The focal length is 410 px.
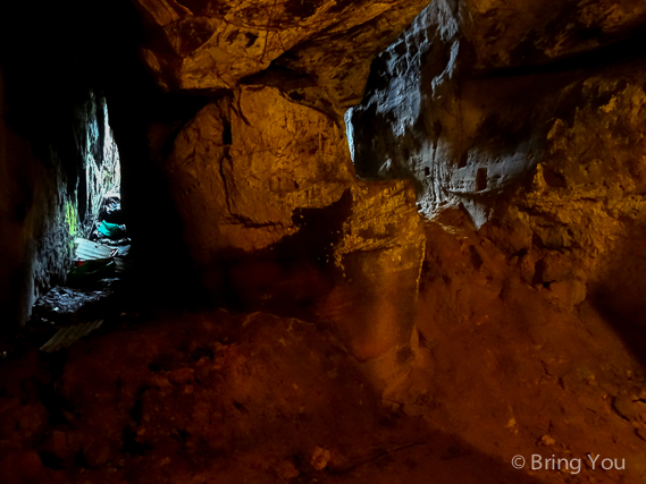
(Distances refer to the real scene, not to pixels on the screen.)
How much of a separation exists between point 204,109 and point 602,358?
4210 mm

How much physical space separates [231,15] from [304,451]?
3.02m

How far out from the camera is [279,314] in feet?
11.5

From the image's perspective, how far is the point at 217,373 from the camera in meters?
3.00

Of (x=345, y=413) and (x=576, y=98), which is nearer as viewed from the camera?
(x=345, y=413)

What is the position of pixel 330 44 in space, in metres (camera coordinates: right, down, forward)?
(0.07, -1.72, 3.57)

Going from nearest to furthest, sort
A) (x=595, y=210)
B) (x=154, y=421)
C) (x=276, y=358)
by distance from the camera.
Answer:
(x=154, y=421) → (x=276, y=358) → (x=595, y=210)

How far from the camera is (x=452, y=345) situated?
13.1ft

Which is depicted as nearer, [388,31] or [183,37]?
[183,37]

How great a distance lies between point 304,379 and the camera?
327 cm

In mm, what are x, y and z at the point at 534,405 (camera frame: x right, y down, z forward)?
(1811, 1402, 3530)

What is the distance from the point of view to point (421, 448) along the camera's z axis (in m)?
3.09

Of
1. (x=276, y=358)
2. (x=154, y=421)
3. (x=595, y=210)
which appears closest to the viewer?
(x=154, y=421)

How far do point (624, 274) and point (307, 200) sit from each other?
10.2ft

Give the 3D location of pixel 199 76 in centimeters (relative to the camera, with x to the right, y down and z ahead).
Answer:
(-92, -124, 307)

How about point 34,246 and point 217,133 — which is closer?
point 217,133

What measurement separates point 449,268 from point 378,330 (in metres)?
1.27

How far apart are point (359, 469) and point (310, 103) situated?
3.05 metres

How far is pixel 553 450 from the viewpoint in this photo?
314cm

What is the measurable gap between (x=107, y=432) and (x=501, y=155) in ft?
14.9

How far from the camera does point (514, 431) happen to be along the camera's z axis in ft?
10.9

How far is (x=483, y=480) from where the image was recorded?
2.80 m

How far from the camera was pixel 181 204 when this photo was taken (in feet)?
11.6
